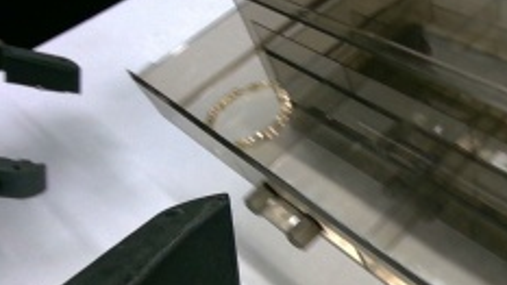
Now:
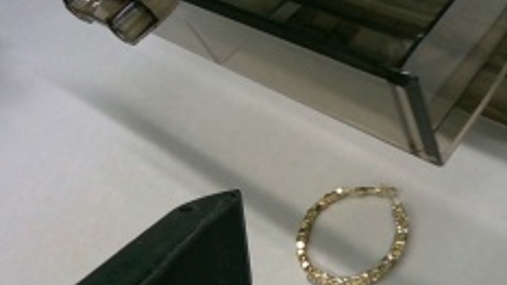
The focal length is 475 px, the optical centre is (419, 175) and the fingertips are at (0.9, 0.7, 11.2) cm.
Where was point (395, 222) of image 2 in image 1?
out of view
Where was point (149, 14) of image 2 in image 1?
[316, 224]
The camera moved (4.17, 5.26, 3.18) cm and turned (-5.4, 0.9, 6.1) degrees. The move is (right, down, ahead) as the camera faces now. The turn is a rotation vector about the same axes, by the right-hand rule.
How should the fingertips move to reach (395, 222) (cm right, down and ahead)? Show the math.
In image 1: out of view, so can't triangulate
Depth ≈ 18.1 cm
Right of the camera = (x − centre x) × depth ÷ focal length = (395 − 419) × 18.1 ÷ 475 = -0.9 cm
Down from the camera = (y − centre y) × depth ÷ focal length = (222 − 175) × 18.1 ÷ 475 = 1.8 cm
Offset = (right, down, depth) − fingertips = (-0.9, 1.8, 18.1) − (0.9, 0.7, 11.2) = (-1.8, 1.1, 6.9) cm
If I closed now, would that point be between the fingertips? no
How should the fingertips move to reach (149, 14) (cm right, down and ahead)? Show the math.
In image 1: (316, 224)
Lens distortion: small
Without the rotation = (316, 224) rotated by (5.4, -0.9, -6.1) degrees = (312, 190)
Disparity in y = 190 − 14 = 176 px
Pixels from centre = 190 − 175 = 15 px
Depth = (focal length × move down − pixels from centre × move ahead) ÷ disparity = (475 × 5.26 − 15 × 3.18) ÷ 176 = (2498.5 − 47.7) ÷ 176 = 2450.8 ÷ 176 = 13.9 cm
Right of the camera = (x − centre x) × depth ÷ focal length = (149 − 419) × 13.9 ÷ 475 = -7.9 cm
Down from the camera = (y − centre y) × depth ÷ focal length = (14 − 175) × 13.9 ÷ 475 = -4.7 cm
Offset = (right, down, depth) − fingertips = (-7.9, -4.7, 13.9) − (0.9, 0.7, 11.2) = (-8.8, -5.4, 2.7) cm
If I closed now, would that point be between the fingertips? no
